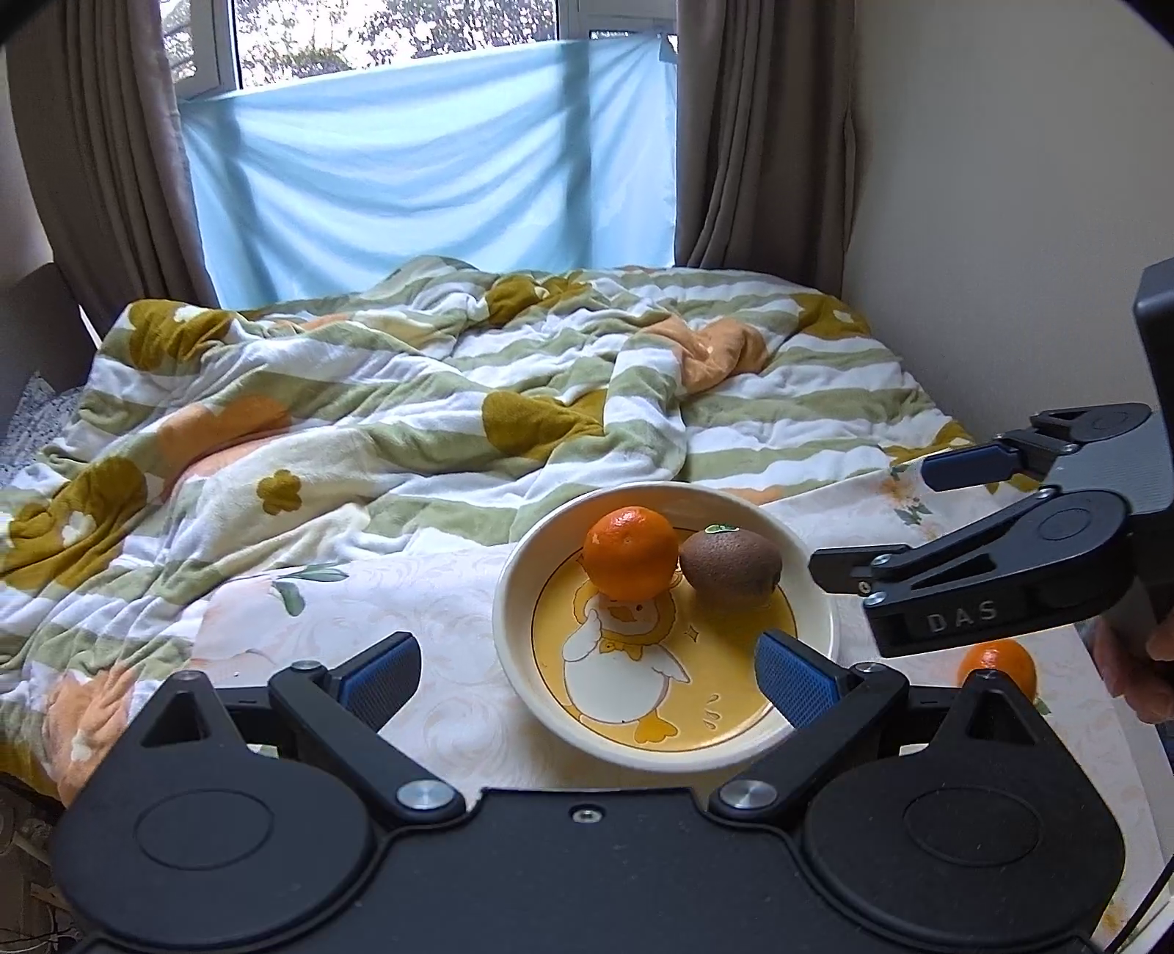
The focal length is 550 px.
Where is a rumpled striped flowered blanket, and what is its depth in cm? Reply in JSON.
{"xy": [412, 412], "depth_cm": 73.1}
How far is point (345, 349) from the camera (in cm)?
80.0
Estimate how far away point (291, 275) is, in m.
1.23
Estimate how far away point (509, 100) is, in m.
1.04
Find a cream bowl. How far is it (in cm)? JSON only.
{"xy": [514, 632], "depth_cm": 29.4}
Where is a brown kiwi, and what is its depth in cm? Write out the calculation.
Location: (731, 567)
Endpoints: (679, 558), (780, 578)
Size in pixels = √((780 - 679)² + (578 - 558)²) = 103 px
Actual size ≈ 6.1 cm
Depth = focal length · actual size / size in pixels = 550 · 6.1 / 103 = 32.6 cm
